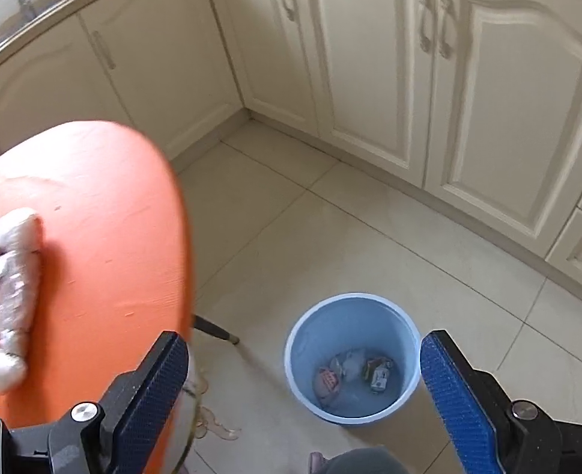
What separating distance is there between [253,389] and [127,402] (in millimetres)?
850

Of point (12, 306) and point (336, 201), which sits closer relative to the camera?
point (12, 306)

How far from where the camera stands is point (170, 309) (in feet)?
0.707

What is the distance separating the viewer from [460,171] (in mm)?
856

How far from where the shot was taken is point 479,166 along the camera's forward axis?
0.791 meters

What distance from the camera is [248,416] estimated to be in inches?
31.97

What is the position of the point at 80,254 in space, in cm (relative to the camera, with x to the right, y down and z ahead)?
(-16.8, 1.4, 26.0)

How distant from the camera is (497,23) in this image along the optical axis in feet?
1.661

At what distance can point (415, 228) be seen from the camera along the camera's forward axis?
1.035 meters

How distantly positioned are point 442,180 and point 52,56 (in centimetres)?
113.8

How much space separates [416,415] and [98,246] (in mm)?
761

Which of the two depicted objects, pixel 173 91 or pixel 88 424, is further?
pixel 173 91

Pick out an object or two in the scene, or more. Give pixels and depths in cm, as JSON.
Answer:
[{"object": "blue bin", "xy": [350, 317], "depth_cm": 72.1}]

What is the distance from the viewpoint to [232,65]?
1.258 meters

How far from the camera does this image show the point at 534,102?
0.561 meters

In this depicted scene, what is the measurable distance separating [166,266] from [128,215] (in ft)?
0.225

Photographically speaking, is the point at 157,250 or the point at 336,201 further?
the point at 336,201

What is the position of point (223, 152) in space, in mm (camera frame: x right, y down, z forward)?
(-264, -327, 1394)
